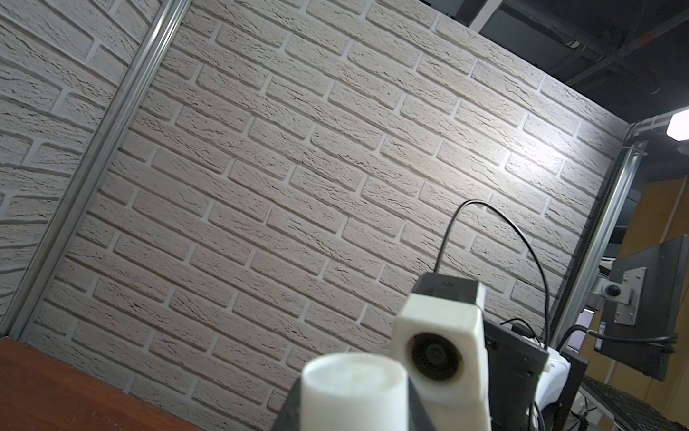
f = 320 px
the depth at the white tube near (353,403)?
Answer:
It's about 6.4 centimeters away.
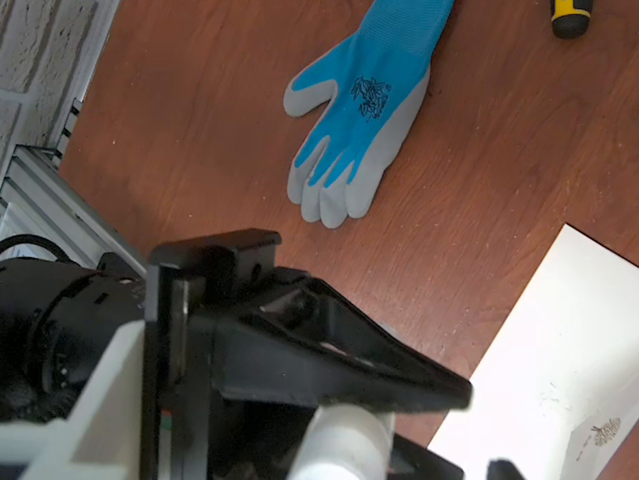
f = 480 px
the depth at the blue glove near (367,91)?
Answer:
It's about 41.3 centimeters away.
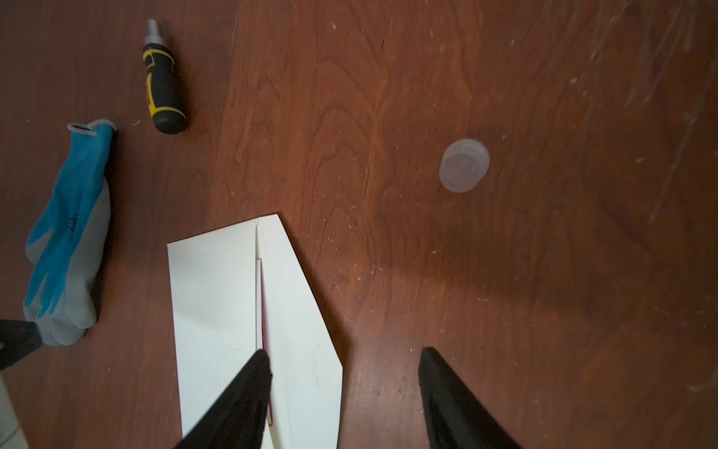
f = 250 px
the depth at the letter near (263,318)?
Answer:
It's about 20.6 centimeters away.
